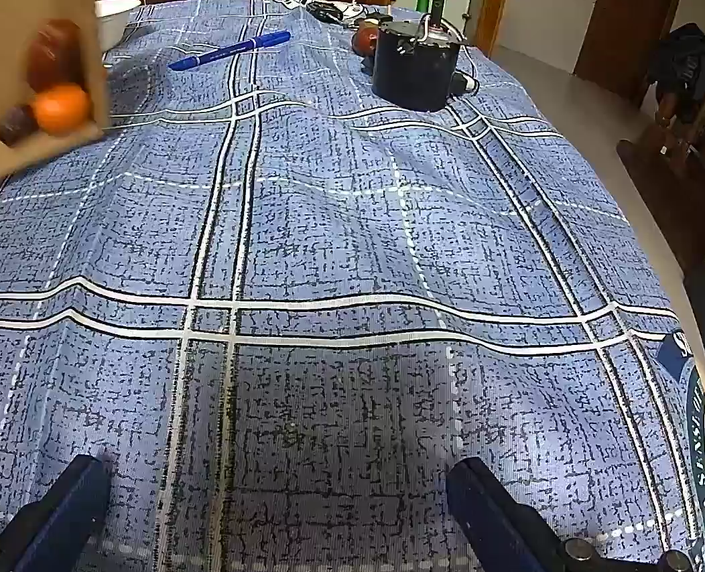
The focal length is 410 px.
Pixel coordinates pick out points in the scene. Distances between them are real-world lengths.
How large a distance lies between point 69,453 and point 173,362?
46 millimetres

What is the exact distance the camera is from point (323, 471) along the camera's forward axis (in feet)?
0.354

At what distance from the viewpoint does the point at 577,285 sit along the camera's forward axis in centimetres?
16.6

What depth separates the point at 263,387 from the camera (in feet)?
0.401

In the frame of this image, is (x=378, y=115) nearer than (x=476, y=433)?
No

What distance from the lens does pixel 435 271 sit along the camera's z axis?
166 millimetres

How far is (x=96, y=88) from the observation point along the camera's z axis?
177 millimetres

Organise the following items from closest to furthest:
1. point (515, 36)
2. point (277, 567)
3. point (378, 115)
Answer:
point (277, 567)
point (378, 115)
point (515, 36)

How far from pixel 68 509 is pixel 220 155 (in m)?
0.179

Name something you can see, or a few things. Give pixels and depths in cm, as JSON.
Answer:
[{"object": "worktop", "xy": [318, 253], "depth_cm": 15.8}]

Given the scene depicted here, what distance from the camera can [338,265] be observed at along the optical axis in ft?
0.506

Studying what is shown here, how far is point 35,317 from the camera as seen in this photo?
123 millimetres

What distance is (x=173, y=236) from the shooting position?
6.27 inches

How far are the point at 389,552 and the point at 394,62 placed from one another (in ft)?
0.882

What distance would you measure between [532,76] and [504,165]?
354.4 cm

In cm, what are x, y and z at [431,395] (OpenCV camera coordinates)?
(2.5, 3.3, 12.3)

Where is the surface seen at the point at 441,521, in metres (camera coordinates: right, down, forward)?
(0.028, 0.065, 0.102)

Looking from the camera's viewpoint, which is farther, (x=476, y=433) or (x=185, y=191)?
(x=185, y=191)
